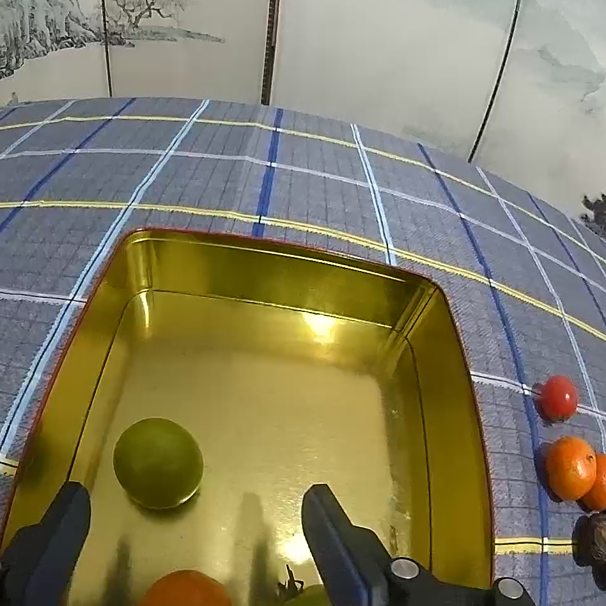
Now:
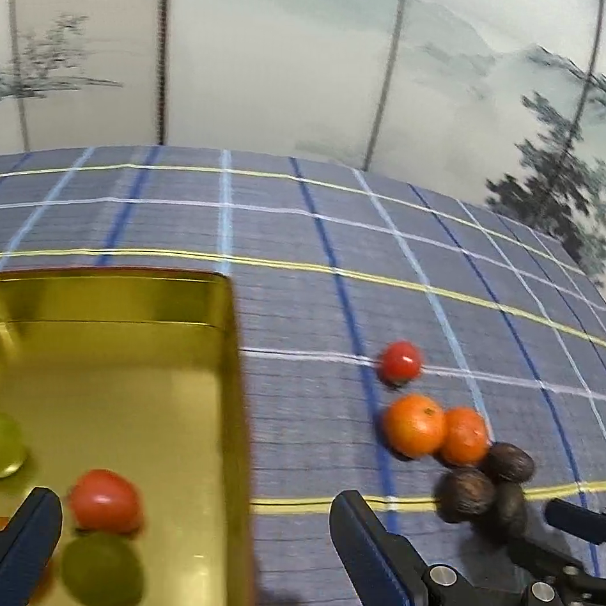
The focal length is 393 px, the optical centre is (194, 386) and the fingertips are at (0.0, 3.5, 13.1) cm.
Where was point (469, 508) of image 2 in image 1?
[602, 555]
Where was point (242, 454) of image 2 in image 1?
[485, 492]
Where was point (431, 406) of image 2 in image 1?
[590, 452]
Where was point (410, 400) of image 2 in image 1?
[573, 443]
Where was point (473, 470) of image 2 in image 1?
out of view
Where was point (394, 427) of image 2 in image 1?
[558, 469]
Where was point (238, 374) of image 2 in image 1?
[472, 401]
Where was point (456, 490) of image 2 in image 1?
[595, 537]
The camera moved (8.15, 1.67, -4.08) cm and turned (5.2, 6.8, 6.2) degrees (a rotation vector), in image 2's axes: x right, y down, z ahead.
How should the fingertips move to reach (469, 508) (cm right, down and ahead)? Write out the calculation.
Same point in image 1: (602, 555)
Lens distortion: too large to triangulate
Depth by eye ≈ 18.0 cm
Right of the camera ≈ 16.1 cm
Down from the camera ≈ 7.1 cm
From the fingertips = (right, down, depth) - fingertips = (16.1, 7.1, 18.0) - (0.0, 3.5, 13.1) = (16.1, 3.6, 4.9) cm
If I closed now, would that point be between the fingertips? no
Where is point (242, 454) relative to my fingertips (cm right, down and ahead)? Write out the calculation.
Same point in image 1: (485, 492)
Lens distortion: too large to triangulate
Depth by eye ≈ 17.6 cm
Right of the camera = (x - centre x) × depth / focal length = (242 - 194) × 17.6 / 393 = 2.1 cm
Down from the camera = (y - centre y) × depth / focal length = (454 - 386) × 17.6 / 393 = 3.0 cm
From the fingertips = (right, down, depth) - fingertips = (2.1, 3.0, 17.6) - (0.0, 3.5, 13.1) = (2.1, -0.5, 4.5) cm
If I closed now, would that point be between the fingertips? no
